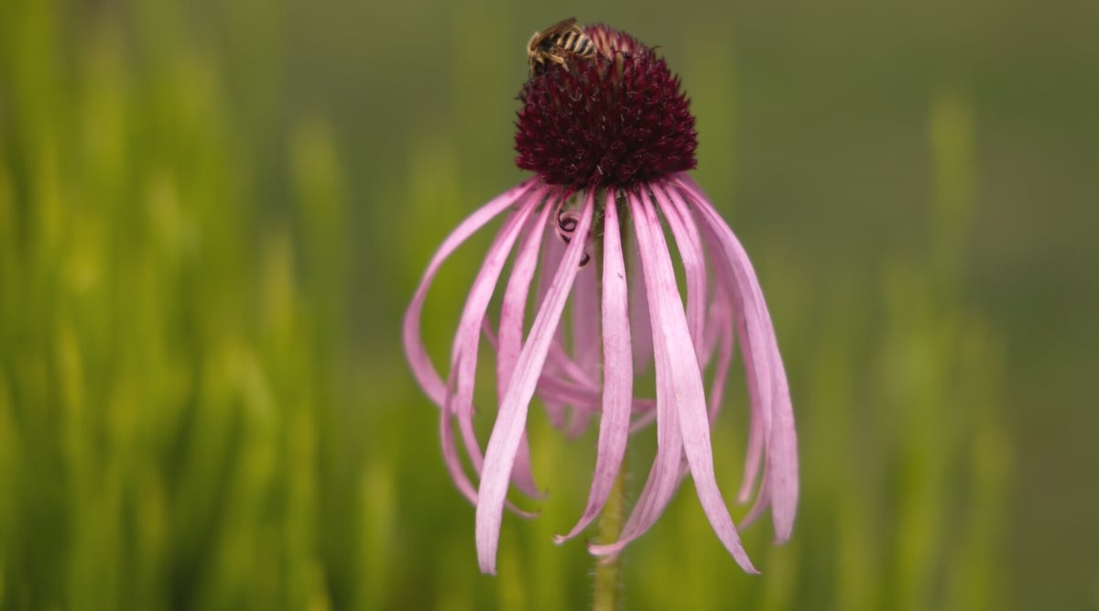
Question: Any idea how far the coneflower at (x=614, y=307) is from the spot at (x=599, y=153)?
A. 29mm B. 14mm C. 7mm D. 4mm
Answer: A. 29mm

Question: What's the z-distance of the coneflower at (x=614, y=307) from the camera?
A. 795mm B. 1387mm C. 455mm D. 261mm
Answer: D. 261mm

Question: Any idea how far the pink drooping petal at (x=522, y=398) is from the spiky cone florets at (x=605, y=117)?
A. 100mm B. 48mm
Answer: B. 48mm

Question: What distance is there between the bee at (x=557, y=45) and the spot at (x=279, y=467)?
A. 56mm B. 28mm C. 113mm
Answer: C. 113mm

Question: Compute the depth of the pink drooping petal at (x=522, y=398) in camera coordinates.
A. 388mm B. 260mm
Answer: B. 260mm

